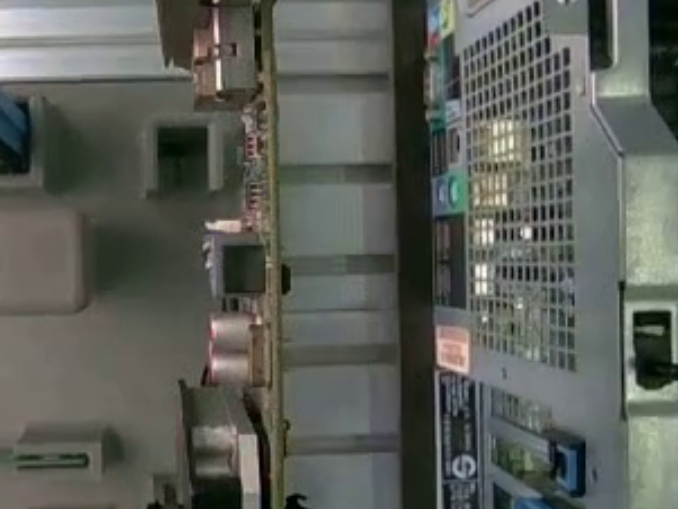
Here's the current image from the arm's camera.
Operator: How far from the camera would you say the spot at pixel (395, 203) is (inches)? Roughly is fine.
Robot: 16in
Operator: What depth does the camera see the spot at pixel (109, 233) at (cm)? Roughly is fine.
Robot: 38cm
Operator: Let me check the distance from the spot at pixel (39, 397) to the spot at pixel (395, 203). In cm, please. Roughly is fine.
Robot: 18cm
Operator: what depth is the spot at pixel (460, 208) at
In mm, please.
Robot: 363mm
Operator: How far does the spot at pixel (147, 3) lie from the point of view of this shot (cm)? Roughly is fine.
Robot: 39cm
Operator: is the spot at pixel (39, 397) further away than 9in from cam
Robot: yes
